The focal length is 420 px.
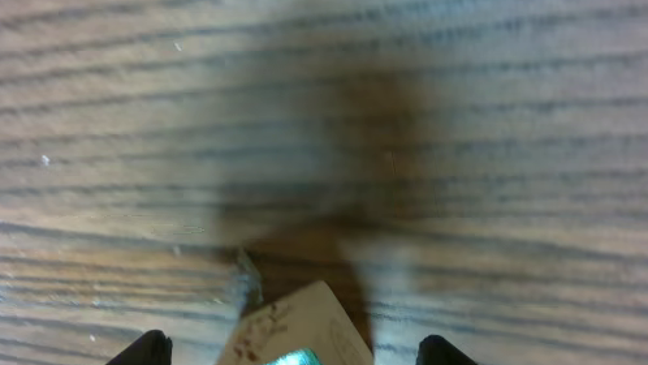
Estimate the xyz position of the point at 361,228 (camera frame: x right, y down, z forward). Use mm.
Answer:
(9, 12, 110)

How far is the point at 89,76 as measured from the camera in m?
0.108

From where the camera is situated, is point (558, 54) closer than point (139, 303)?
Yes

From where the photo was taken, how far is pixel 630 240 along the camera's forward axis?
0.344 feet

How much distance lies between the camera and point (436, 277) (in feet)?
0.365

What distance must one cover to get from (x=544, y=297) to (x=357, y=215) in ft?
0.174

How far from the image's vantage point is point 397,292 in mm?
113

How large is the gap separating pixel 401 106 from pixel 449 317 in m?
0.058

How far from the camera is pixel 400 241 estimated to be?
110 mm

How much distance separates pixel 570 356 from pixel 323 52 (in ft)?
0.335

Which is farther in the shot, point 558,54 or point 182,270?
point 182,270

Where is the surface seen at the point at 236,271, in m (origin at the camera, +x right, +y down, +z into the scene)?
(-0.025, 0.025, 0.116)

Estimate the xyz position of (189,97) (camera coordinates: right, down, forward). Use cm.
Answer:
(-3.4, -2.2, 10.7)

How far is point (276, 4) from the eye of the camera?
0.328 ft

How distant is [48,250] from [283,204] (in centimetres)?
7.3

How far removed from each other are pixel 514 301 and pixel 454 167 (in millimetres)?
40

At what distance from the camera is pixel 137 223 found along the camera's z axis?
0.116m

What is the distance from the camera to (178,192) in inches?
4.43

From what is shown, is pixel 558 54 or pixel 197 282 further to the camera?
pixel 197 282

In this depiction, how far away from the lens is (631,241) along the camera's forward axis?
10.5 cm
